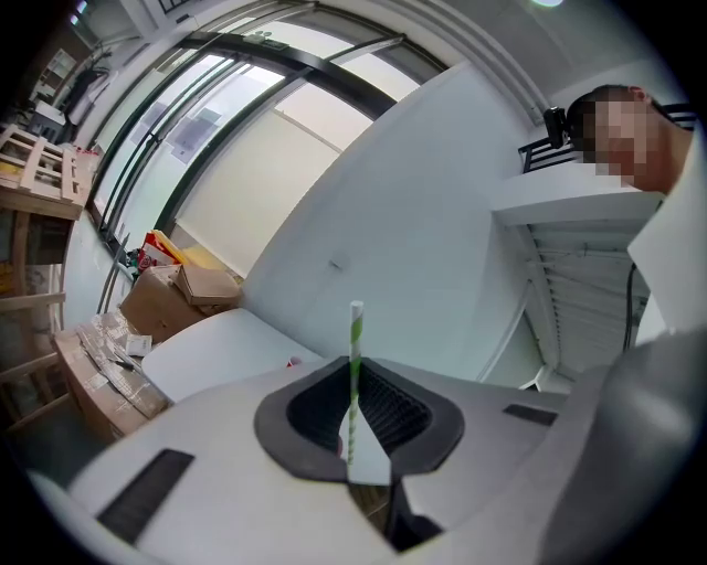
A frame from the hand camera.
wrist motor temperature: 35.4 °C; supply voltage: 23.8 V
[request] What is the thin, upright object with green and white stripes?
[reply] Straw
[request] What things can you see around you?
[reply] I can see a striped straw, cardboard boxes, a wooden pallet-like structure, large windows, a white wall and a person with a blurred face.
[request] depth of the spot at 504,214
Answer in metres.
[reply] ~1.09 meters
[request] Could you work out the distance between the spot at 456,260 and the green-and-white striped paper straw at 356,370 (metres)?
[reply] ~1.29 meters
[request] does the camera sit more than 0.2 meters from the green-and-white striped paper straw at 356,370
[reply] no
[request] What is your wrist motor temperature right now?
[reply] My wrist motor temperature is 35.4 °C.
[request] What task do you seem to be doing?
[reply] I seem to be holding or picking up a striped straw with my gripper.
